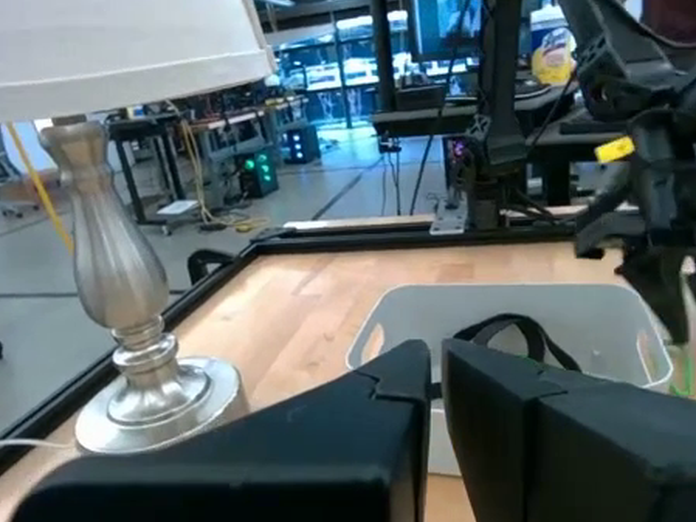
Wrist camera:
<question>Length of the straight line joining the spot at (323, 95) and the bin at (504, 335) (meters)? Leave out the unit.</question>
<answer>4.42</answer>
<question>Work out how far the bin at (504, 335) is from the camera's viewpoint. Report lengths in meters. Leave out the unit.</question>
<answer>0.40</answer>
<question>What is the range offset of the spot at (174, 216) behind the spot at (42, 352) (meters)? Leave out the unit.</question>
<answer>1.44</answer>
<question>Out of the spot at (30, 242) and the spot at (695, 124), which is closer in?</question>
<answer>spot at (695, 124)</answer>
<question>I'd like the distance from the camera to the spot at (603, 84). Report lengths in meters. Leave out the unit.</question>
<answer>0.45</answer>
